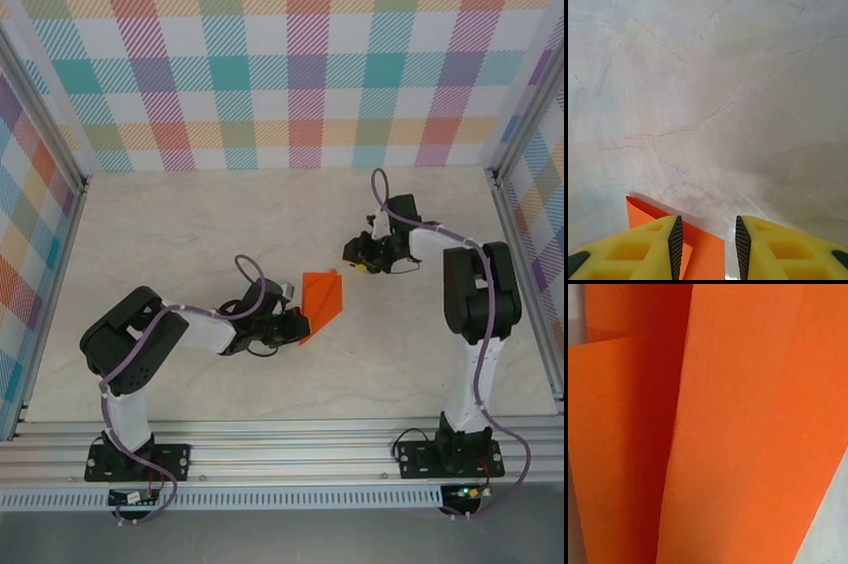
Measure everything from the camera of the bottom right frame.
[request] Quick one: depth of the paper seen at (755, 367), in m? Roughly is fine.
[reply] 0.09 m
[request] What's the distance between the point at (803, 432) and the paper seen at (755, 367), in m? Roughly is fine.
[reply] 0.03 m
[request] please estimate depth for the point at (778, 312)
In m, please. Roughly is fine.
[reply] 0.09 m
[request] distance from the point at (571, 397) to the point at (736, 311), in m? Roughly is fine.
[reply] 0.03 m
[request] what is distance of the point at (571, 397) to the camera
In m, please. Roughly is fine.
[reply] 0.07 m
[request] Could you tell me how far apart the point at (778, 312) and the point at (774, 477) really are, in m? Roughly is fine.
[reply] 0.03 m
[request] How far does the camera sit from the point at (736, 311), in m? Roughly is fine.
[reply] 0.09 m
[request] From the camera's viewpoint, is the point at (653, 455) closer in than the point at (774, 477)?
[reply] Yes
